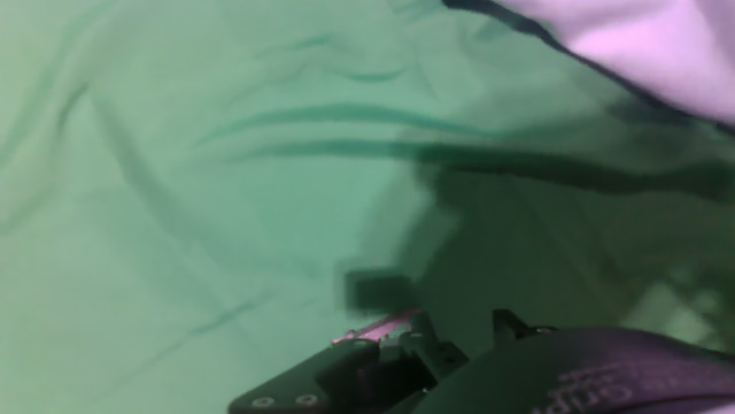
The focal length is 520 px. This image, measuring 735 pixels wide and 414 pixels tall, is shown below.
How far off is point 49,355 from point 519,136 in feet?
0.965

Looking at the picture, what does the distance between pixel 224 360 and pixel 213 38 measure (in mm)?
181

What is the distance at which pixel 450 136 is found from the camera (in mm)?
299

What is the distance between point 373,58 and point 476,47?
0.058 meters

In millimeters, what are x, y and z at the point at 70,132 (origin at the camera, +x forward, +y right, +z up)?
(282, -164, 41)

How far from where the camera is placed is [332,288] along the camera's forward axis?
0.303 meters

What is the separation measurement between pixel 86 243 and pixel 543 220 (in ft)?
0.856

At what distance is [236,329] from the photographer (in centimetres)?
30.0

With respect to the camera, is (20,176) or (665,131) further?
(665,131)

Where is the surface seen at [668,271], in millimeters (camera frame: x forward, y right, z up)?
(320, 180, -38)

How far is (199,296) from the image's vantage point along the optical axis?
296 millimetres

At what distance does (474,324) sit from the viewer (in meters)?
0.312

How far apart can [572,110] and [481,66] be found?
6.0 centimetres

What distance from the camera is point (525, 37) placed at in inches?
11.66

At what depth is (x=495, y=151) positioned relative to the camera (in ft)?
0.991

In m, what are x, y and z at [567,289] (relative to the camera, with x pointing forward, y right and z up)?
(0.315, 0.117, -0.048)

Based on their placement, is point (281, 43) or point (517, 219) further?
point (517, 219)

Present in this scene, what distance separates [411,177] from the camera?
30.0 centimetres

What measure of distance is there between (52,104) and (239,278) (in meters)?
0.137

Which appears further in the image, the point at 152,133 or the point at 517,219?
the point at 517,219

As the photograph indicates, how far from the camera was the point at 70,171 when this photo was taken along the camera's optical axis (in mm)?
284
